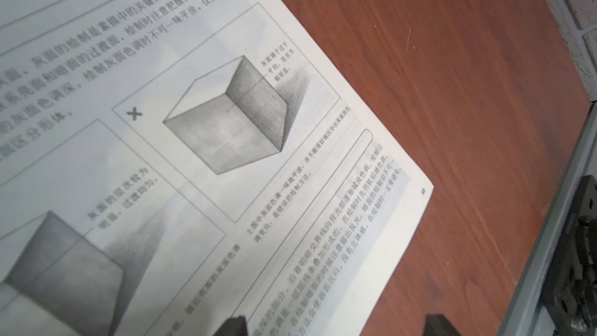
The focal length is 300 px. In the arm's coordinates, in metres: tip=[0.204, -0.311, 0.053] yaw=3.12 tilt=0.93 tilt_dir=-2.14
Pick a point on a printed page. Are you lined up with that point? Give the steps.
Printed page: pixel (164, 178)
Going straight down, the gripper lands at: (289, 303)
Error right in the picture ≈ -0.052 m
Error up in the picture ≈ 0.044 m
Picture right, in the arm's axes = (cos(yaw), sin(yaw)) = (cos(3.12), sin(3.12)) = (-1.000, 0.022)
Picture up, in the arm's axes = (-sin(yaw), cos(yaw)) = (-0.022, -1.000)
Move = error right · picture right + error up · picture up = -0.052 · (-1.000, 0.022) + 0.044 · (-0.022, -1.000) = (0.051, -0.045) m
Goal = tip + move = (0.204, -0.311) + (0.051, -0.045) = (0.255, -0.356) m
Distance to move = √(0.051² + (-0.045)²) = 0.068 m
Lined up (within 0.02 m)? 0.068 ≥ 0.02, so no
